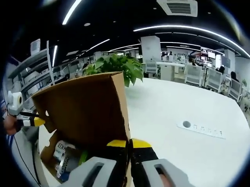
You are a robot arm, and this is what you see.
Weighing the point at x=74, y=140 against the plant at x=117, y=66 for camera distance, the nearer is the point at x=74, y=140.
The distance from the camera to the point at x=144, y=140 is 266 mm.
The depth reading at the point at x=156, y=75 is 2931 mm.
